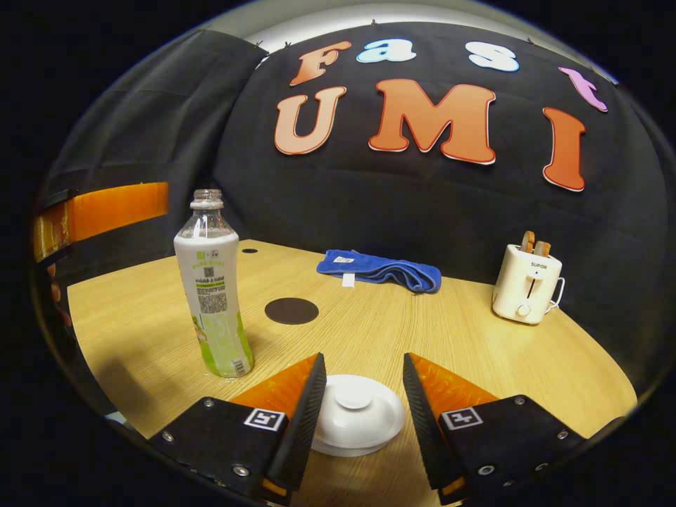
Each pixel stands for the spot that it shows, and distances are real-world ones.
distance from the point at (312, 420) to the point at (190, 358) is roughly 24.1 centimeters
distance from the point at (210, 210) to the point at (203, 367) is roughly 21.5 centimeters
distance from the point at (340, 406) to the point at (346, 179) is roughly 70.2 centimeters
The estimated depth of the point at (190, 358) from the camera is 22.1 centimeters.
